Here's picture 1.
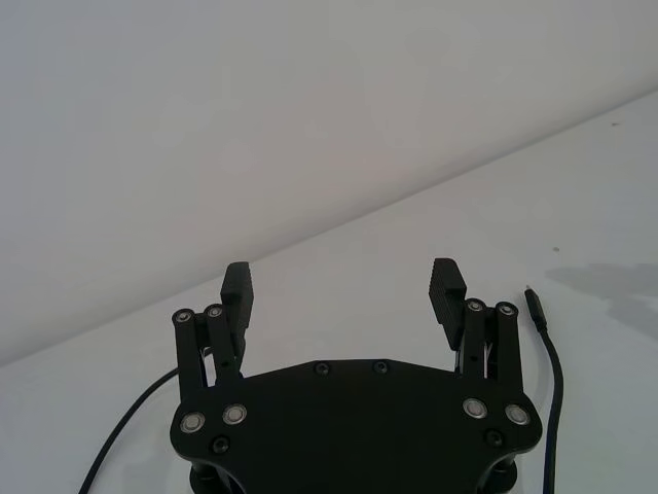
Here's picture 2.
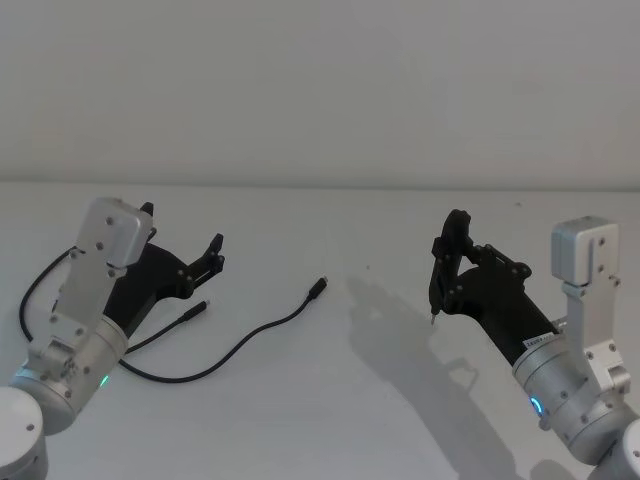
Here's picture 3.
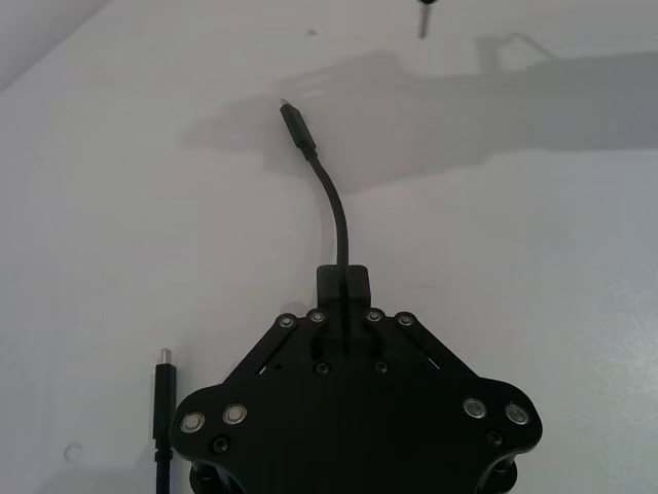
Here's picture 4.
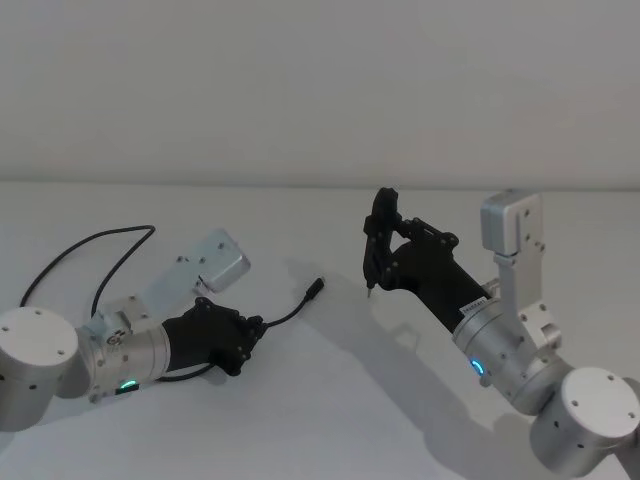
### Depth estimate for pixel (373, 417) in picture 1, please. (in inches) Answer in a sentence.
Pixel (373, 417) in picture 1 sits about 4.2 inches away.

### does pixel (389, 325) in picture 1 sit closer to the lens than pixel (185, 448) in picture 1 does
No.

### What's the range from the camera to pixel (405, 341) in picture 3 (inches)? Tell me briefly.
Roughly 5.6 inches.

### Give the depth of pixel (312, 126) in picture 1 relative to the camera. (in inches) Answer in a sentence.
I'd estimate 17.6 inches.

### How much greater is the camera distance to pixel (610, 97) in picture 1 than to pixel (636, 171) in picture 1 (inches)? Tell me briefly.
Approximately 6.0 inches.

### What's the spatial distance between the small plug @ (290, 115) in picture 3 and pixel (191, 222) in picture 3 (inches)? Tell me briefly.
Estimated: 3.7 inches.

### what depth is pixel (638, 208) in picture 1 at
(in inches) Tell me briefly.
Maybe 16.9 inches.

